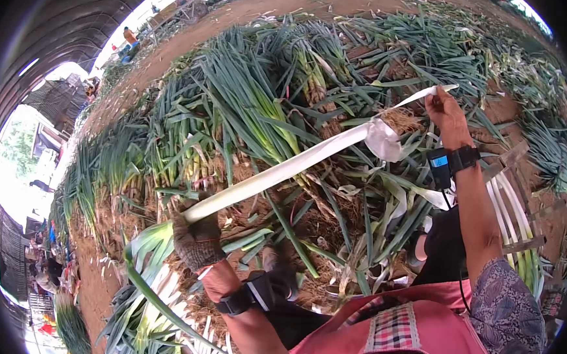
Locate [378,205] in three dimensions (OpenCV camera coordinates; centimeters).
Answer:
(35.1, 10.3, 67.7)

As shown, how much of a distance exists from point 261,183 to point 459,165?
335 millimetres

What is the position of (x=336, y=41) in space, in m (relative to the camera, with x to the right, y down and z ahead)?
(0.357, -0.933, 1.108)

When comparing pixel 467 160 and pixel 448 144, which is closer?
pixel 467 160

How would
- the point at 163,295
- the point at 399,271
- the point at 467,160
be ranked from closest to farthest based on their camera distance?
the point at 467,160 → the point at 399,271 → the point at 163,295

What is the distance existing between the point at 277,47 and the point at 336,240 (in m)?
1.172

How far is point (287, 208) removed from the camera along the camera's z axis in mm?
801

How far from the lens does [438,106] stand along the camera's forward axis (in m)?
0.297

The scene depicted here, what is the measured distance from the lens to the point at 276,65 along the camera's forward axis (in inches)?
41.94

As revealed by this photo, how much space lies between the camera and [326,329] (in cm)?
31.4

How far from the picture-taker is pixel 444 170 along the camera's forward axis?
25.7 cm

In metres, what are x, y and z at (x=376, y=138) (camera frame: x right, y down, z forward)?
(0.147, -0.062, 0.290)

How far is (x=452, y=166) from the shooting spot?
9.81 inches

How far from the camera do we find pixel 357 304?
0.345m

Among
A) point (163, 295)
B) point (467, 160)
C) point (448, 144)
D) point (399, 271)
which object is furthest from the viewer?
point (163, 295)

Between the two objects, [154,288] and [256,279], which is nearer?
[256,279]

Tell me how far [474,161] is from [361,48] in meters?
1.238

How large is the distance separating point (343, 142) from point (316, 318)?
1.132 feet

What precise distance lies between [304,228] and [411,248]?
421 mm

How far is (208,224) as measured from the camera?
300 mm

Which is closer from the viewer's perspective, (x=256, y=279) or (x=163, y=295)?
(x=256, y=279)

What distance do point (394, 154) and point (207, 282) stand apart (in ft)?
1.380

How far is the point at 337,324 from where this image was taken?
1.048ft
